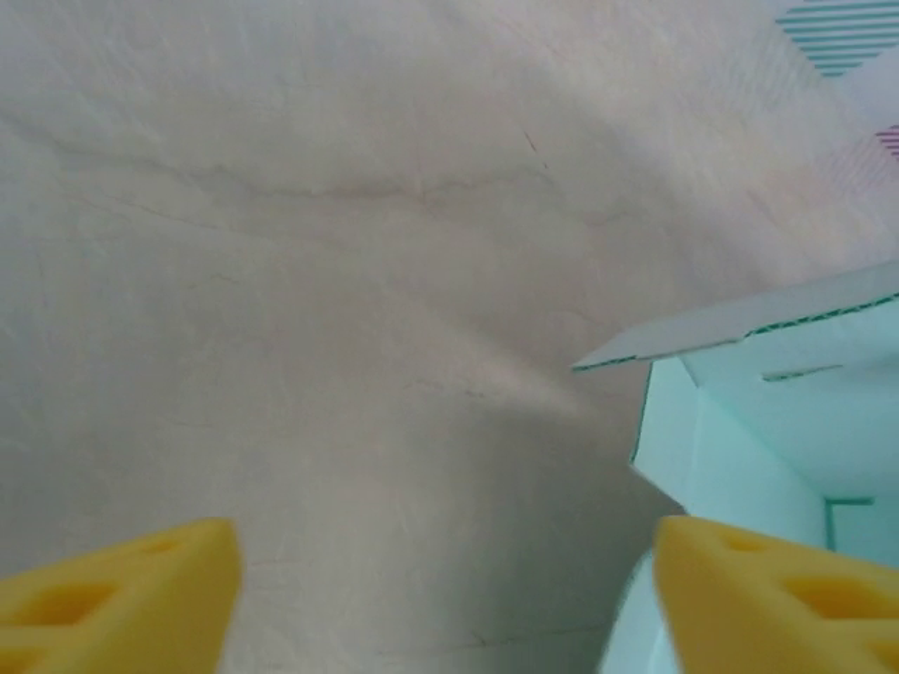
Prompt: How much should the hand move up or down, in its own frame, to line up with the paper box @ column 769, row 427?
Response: 1.4in down

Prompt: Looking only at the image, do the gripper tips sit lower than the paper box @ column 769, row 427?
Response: yes

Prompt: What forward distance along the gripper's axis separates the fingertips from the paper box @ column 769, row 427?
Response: about 3.3in

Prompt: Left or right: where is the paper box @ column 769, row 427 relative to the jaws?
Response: right

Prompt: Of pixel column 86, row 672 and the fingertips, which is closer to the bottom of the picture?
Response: pixel column 86, row 672

